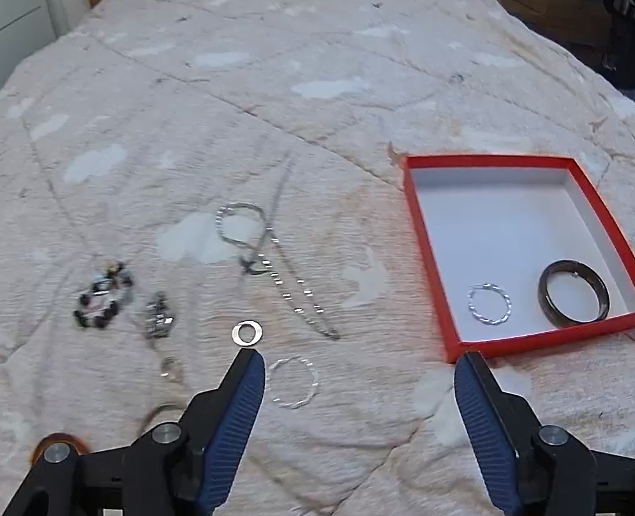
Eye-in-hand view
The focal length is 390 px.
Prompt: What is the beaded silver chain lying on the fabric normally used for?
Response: It is normally worn as jewelry.

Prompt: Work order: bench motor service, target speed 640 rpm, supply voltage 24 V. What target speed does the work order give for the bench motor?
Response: 640 rpm

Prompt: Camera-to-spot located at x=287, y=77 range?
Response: about 60.1cm

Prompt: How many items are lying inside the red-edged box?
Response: Two items

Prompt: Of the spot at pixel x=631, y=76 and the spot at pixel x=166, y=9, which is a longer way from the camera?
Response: the spot at pixel x=631, y=76

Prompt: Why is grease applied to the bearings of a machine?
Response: Grease reduces friction and wear between the moving parts.

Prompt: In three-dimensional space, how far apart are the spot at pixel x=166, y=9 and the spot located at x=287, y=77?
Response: about 74.0cm

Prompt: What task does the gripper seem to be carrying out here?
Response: It seems to be sorting pieces of jewelry into a box.

